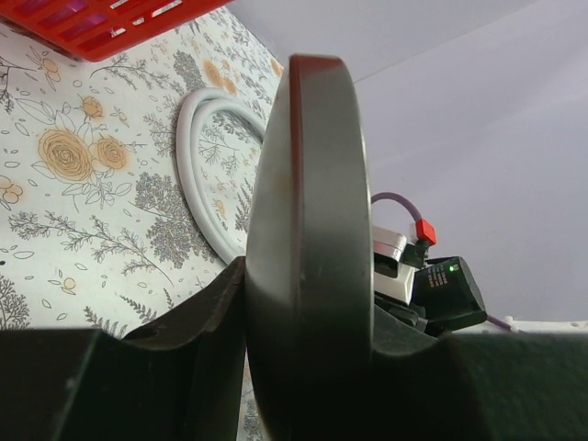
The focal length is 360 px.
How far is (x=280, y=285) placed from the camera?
2.83 inches

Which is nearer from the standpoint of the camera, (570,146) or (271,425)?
(271,425)

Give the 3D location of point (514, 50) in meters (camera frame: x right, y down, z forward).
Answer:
(0.522, -0.396, 0.814)

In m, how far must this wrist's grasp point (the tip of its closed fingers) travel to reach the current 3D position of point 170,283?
0.19

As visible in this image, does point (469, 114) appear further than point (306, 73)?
Yes

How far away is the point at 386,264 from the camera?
0.29 meters

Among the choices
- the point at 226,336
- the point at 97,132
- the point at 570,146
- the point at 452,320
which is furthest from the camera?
the point at 570,146

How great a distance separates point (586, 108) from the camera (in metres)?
0.74

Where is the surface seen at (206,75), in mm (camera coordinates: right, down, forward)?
(-106, -195, 472)

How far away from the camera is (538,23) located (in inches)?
31.41

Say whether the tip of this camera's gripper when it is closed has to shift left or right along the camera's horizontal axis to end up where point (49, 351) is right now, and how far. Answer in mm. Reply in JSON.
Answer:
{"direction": "left", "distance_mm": 21}

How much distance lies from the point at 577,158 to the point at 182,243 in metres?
0.83

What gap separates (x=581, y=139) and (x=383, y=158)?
409 millimetres

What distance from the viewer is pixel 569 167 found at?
749 mm

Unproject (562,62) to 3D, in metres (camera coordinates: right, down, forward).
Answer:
(0.598, -0.348, 0.771)

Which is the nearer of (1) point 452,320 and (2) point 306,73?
(2) point 306,73

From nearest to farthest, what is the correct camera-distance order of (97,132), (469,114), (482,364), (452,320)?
(482,364) < (97,132) < (452,320) < (469,114)

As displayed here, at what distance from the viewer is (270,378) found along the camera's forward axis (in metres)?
0.08

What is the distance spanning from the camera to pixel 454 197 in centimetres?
84.4

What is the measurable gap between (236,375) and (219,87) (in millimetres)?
460

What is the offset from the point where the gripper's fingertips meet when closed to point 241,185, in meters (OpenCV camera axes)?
(-0.058, -0.068, 0.321)

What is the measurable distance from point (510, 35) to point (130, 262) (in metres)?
0.96

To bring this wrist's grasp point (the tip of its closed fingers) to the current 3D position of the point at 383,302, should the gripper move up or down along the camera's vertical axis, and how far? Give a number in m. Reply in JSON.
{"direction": "down", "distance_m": 0.046}

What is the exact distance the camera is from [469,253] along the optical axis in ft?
2.69

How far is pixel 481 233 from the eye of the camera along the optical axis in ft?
2.66

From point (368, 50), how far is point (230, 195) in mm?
634

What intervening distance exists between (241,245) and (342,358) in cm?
36.8
